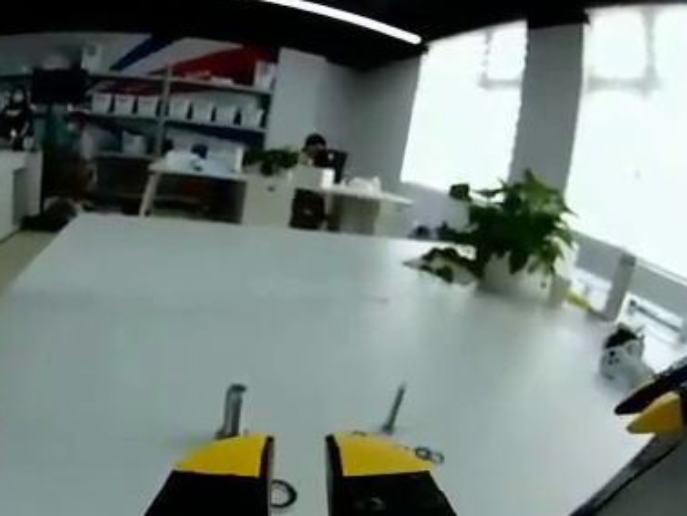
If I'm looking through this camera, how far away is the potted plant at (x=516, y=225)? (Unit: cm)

99.9 cm.

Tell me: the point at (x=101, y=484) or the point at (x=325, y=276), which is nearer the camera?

The point at (x=101, y=484).

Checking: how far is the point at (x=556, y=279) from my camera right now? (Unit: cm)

109.1 cm.

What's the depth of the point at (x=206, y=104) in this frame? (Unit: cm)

514.9 cm.

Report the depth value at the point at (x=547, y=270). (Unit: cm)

107.5 cm.

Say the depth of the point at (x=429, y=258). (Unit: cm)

108.5 cm.

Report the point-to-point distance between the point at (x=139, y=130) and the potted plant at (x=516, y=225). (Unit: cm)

535.5 cm.

